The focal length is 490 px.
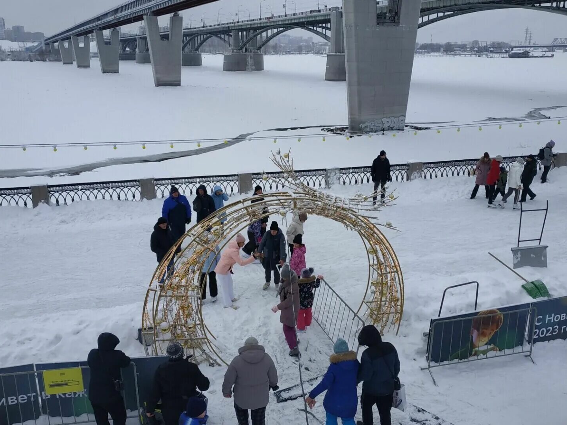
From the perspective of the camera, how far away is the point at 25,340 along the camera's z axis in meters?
7.59

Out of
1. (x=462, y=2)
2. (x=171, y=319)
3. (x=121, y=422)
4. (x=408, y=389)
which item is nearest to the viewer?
(x=121, y=422)

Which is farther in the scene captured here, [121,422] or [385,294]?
[385,294]

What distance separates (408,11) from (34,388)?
84.5 feet

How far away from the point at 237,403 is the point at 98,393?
150 centimetres

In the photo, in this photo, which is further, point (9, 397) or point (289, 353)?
point (289, 353)

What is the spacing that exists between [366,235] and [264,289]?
2.87 m

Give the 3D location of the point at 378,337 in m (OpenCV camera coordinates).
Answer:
(1.03, 1.35, 5.31)

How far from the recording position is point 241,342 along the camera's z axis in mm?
7960

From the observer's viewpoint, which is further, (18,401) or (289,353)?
(289,353)

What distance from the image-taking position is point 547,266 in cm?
1000

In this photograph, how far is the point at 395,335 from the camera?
26.4 feet

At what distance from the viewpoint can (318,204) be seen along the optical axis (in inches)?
284

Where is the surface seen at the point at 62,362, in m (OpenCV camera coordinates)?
(-2.54, 1.73, 5.73)

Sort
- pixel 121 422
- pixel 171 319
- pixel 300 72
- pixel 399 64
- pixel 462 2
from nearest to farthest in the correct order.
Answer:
pixel 121 422 < pixel 171 319 < pixel 399 64 < pixel 462 2 < pixel 300 72

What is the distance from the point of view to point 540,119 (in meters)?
30.8

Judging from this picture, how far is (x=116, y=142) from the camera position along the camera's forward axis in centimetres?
2574

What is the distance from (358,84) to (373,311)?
19849mm

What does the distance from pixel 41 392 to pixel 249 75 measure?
67464 mm

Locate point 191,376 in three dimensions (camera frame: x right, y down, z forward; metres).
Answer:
(-0.97, 1.73, 5.25)

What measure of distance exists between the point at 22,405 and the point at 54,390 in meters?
0.46

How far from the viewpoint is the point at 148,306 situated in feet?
28.9

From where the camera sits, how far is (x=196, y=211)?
36.7 feet
